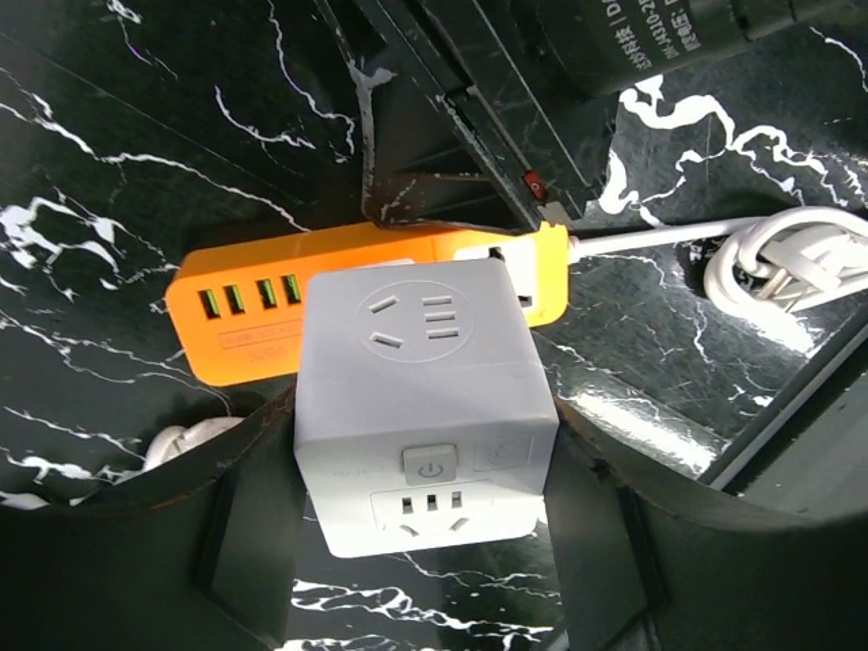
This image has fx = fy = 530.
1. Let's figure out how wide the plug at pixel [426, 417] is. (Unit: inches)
2.2 in
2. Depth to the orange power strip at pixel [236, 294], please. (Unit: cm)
20.1 cm
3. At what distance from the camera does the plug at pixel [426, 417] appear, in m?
0.114 m
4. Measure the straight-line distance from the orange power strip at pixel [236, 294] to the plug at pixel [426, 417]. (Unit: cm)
11.9 cm
